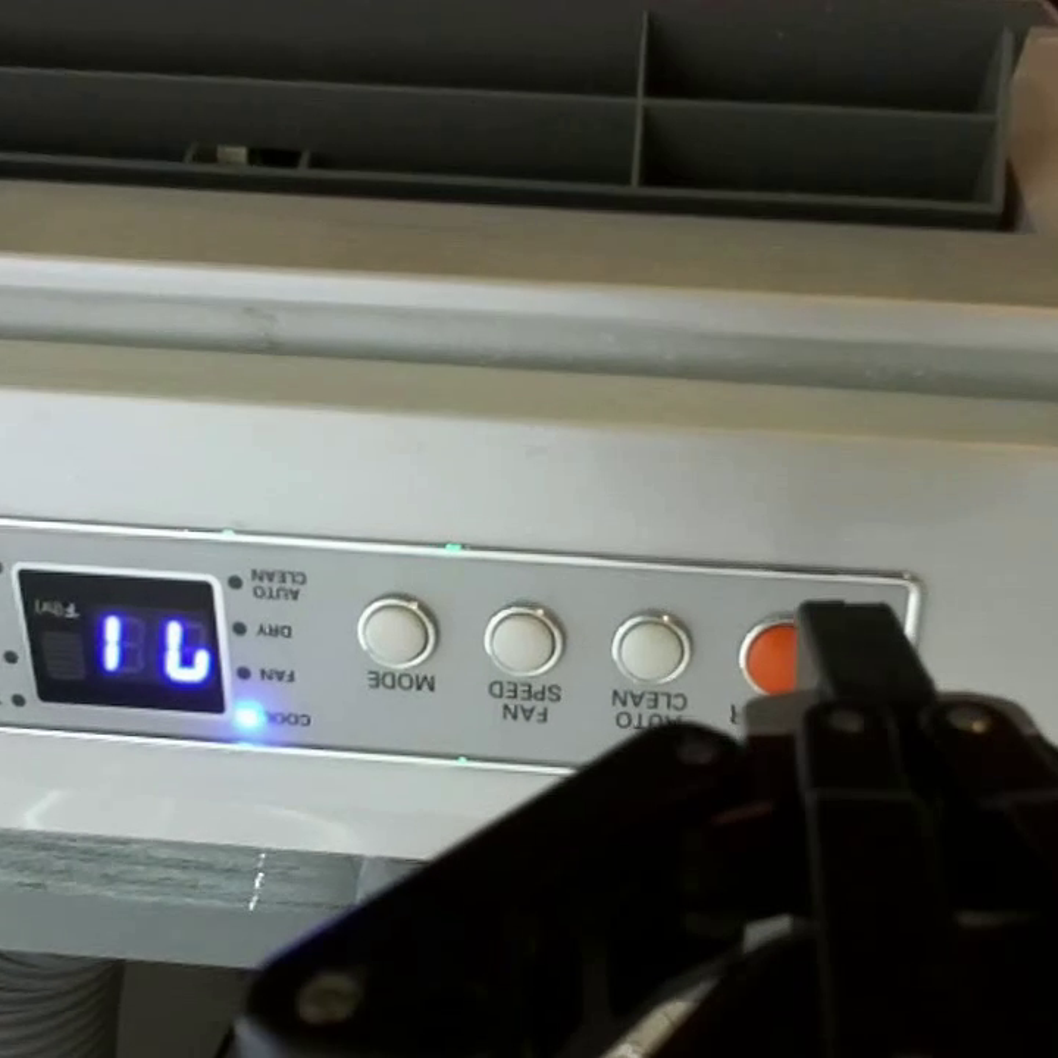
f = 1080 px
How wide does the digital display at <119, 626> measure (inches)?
1.5in
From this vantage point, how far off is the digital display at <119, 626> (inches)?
8.6in
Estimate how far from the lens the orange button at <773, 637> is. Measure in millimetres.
213mm
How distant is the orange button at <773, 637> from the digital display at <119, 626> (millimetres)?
132mm
